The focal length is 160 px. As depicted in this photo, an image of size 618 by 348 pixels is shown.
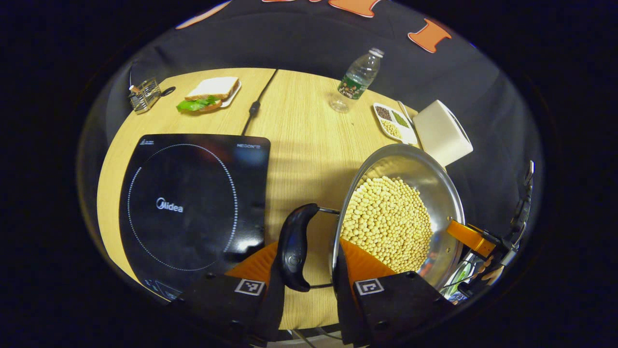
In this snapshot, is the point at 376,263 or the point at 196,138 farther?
the point at 196,138

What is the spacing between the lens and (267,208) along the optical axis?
18.2 centimetres

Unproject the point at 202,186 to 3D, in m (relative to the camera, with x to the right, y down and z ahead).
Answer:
(-0.137, 0.016, 0.164)

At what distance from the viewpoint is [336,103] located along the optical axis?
28.3 cm

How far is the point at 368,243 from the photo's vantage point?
0.528ft

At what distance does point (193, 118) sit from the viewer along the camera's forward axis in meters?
0.201

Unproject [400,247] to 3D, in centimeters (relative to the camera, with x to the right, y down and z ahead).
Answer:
(13.0, 11.8, 17.2)

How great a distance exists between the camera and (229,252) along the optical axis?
0.461ft

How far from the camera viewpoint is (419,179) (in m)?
0.207

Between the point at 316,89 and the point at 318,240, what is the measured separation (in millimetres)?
359

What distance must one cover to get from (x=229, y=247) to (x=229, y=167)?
115 millimetres

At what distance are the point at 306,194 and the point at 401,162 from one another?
0.471 ft

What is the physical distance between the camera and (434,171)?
0.190 metres

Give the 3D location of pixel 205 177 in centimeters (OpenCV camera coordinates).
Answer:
(-13.6, 0.3, 16.9)

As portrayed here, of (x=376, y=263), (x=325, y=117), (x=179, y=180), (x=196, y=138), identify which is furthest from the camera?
(x=325, y=117)

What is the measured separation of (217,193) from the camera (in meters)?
0.167

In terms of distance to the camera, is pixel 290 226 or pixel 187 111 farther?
pixel 187 111

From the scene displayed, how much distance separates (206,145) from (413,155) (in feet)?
0.962

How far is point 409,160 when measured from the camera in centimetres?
18.5

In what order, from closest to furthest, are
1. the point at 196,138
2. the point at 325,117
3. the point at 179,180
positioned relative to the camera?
1. the point at 179,180
2. the point at 196,138
3. the point at 325,117

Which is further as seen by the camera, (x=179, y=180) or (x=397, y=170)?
(x=397, y=170)

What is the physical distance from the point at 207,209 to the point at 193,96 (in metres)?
0.251
